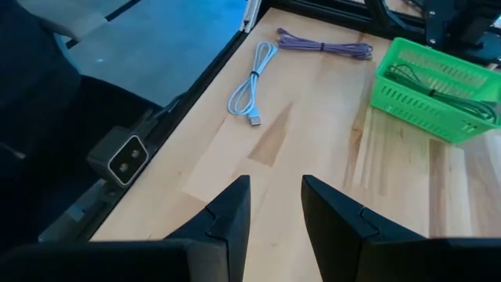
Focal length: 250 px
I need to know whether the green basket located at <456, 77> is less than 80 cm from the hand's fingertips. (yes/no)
Yes.

